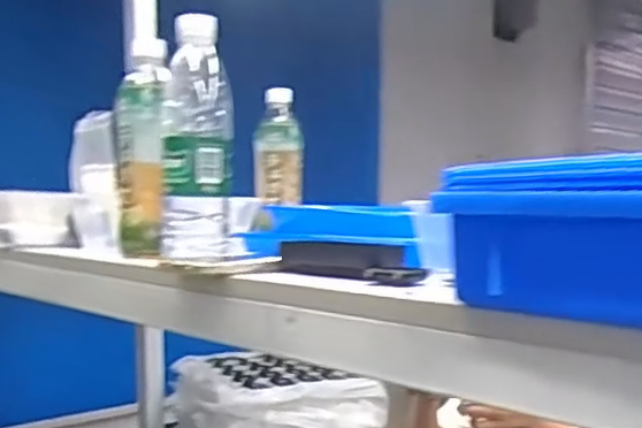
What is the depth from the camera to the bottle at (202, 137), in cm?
70.9
